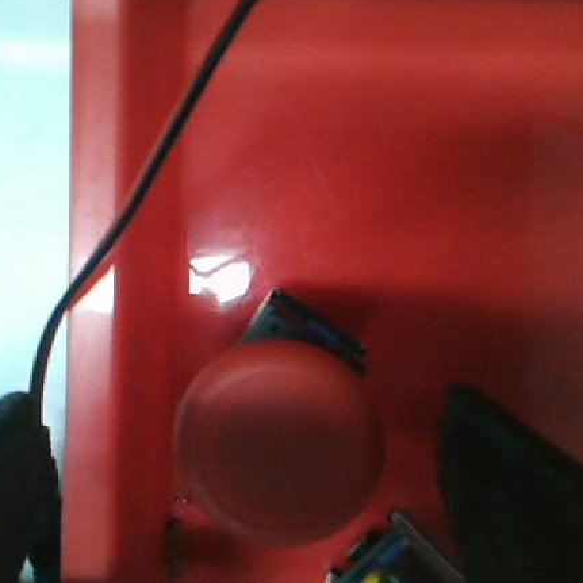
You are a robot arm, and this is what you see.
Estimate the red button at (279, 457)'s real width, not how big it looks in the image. 3.7cm.
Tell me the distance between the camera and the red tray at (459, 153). 18.8cm.
